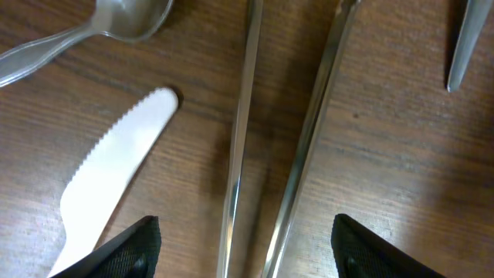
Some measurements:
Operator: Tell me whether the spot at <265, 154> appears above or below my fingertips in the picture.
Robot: above
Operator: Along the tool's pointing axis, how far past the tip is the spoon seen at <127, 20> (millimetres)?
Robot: approx. 38 millimetres
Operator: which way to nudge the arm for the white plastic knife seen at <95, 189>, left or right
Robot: left
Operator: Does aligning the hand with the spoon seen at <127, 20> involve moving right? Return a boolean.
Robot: false
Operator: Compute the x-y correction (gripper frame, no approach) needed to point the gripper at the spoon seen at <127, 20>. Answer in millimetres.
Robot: 47 millimetres to the left; 71 millimetres up
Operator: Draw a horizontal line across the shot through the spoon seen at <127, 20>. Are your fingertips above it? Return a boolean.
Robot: false
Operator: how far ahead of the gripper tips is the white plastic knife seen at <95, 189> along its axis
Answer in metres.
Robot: approx. 0.019 metres
